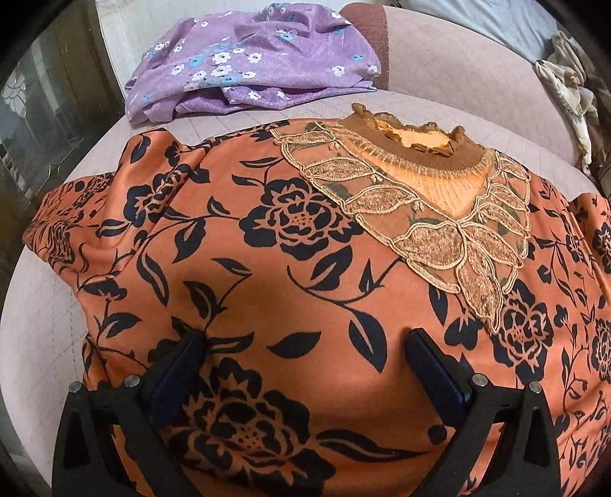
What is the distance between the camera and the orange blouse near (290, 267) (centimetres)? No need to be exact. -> 13 cm
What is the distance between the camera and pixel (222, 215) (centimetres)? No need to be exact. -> 15 cm
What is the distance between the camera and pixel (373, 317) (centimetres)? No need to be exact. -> 11 cm
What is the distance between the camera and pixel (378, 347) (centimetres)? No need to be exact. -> 10 cm
